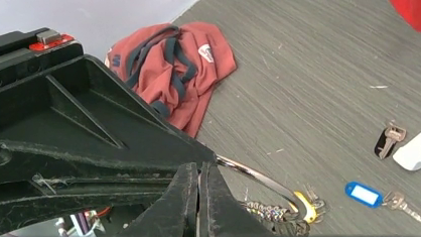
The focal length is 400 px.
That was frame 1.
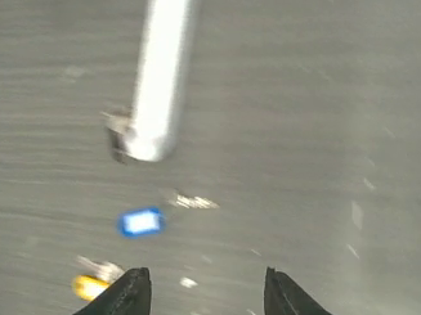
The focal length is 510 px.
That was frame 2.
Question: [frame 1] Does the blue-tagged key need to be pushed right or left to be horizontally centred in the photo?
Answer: Left

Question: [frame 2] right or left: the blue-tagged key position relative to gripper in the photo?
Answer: Left

